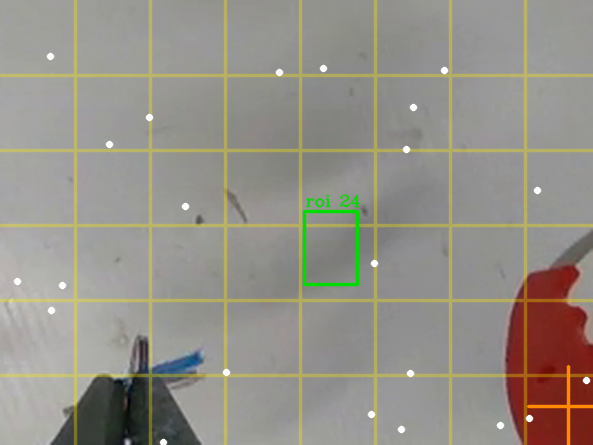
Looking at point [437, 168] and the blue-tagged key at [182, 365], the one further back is point [437, 168].
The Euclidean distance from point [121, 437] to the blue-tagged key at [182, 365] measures 8.4 inches.
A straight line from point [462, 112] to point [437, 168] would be 1.1 inches long.
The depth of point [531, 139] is 16.2 inches.
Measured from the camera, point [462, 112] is 15.5 inches away.
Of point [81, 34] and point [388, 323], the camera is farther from point [388, 323].
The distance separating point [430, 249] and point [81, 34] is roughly 6.6 inches.
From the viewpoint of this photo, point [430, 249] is 14.9 inches away.
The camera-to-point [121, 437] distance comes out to 4.2 inches.
